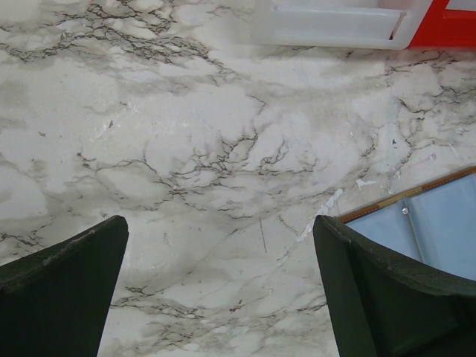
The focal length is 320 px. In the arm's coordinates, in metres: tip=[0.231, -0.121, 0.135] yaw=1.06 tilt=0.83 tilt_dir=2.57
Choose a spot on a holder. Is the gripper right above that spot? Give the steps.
Holder: at (458, 227)
Going straight down, the gripper lands at: (217, 198)
Offset right in the picture ~ 0.212 m
Offset up in the picture ~ -0.026 m
Picture right, in the arm's axes = (cos(yaw), sin(yaw)) = (cos(1.06), sin(1.06)) = (0.489, 0.872)
Picture up, in the arm's axes = (-sin(yaw), cos(yaw)) = (-0.872, 0.489)
Move = offset right * picture right + offset up * picture up = 0.212 * (0.489, 0.872) + (-0.026) * (-0.872, 0.489) = (0.126, 0.172) m
Target = tip + move = (0.231, -0.121) + (0.126, 0.172) = (0.357, 0.051) m
Length of the move = sqrt(0.126**2 + 0.172**2) = 0.213 m
Lined up (within 0.02 m)? 0.213 >= 0.02, so no
